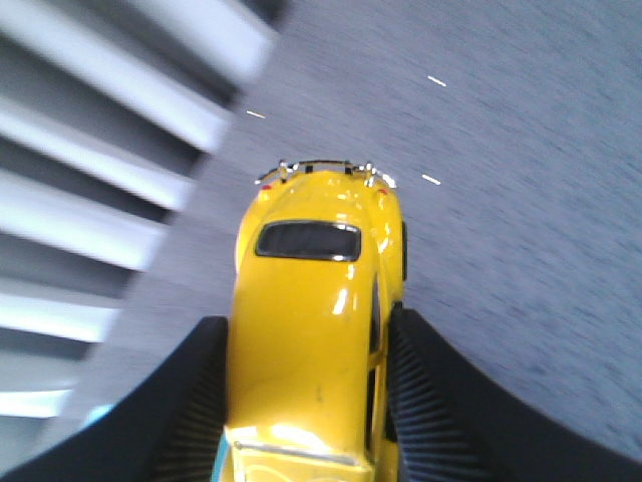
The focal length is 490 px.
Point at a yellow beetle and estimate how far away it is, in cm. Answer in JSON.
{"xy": [319, 260], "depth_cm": 10.6}
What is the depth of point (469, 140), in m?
0.333
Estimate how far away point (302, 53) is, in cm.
46.7
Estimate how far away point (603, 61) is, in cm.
29.1
